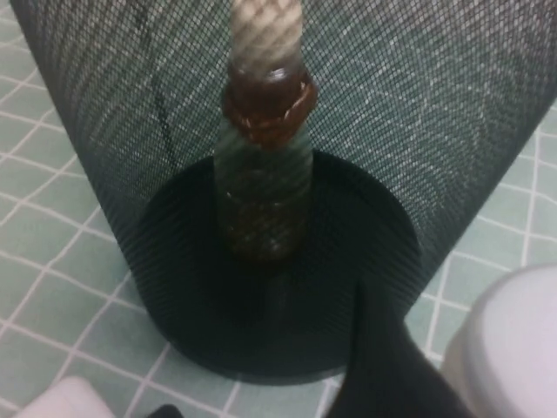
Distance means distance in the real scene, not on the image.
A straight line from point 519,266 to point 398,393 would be 31.4 cm long.
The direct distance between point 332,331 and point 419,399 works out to 20.3 cm.
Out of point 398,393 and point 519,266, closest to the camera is point 398,393.
